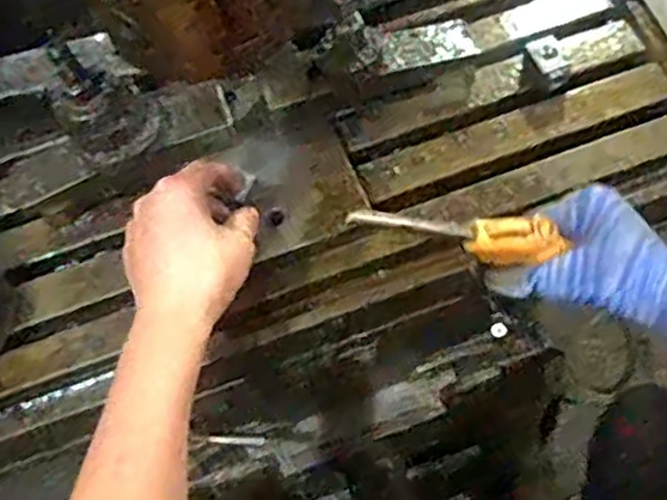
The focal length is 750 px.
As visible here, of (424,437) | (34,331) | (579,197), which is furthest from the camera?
(424,437)

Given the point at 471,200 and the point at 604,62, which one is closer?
the point at 471,200

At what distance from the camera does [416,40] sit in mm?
561

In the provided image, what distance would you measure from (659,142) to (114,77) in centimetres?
38.0

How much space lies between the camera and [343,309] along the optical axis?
0.538 meters

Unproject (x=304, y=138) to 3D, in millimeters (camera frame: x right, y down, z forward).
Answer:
(-21, -84, 575)

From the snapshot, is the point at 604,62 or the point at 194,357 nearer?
the point at 194,357

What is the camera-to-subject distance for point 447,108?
0.589 meters

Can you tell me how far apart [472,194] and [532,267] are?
4.62 inches

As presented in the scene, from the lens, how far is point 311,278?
53.2 centimetres

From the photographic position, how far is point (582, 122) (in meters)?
0.561

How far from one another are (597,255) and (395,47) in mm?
230

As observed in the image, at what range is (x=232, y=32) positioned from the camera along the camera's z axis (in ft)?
1.787

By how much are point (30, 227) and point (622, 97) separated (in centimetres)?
44.7

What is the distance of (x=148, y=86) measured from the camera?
53.5 centimetres

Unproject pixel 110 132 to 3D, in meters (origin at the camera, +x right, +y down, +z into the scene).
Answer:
(-0.148, -0.078, 0.520)

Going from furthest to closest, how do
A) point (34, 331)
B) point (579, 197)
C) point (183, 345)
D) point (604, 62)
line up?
point (604, 62) → point (34, 331) → point (579, 197) → point (183, 345)

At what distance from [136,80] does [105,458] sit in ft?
0.920

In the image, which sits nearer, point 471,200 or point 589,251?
point 589,251

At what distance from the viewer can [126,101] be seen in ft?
1.723

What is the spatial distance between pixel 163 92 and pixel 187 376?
9.26 inches

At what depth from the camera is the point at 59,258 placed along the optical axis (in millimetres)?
533

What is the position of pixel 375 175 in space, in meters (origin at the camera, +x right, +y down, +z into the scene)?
(0.032, -0.055, 0.557)
